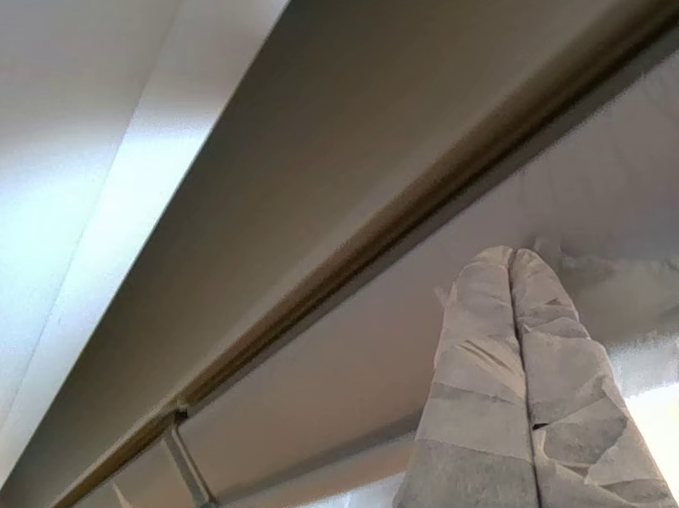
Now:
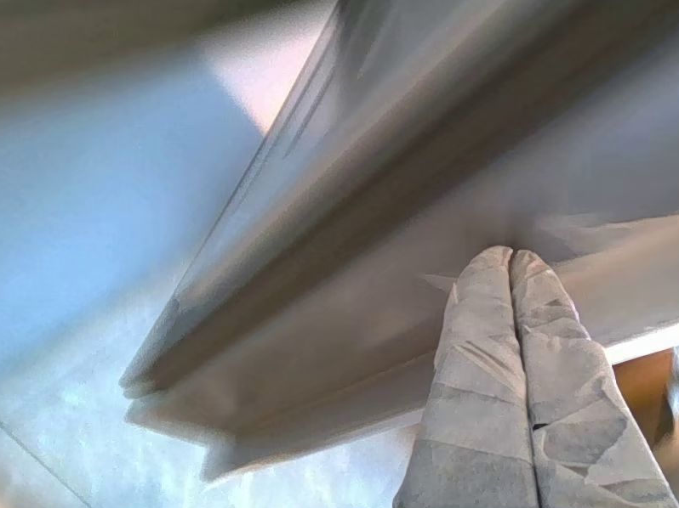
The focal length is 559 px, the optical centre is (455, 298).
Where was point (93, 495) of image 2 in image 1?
out of view
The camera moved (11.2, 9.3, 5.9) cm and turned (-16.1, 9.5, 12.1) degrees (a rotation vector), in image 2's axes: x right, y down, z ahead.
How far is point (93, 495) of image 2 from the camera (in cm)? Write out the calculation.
Match in image 1: out of view, so can't triangulate
Depth by eye ≈ 91.4 cm
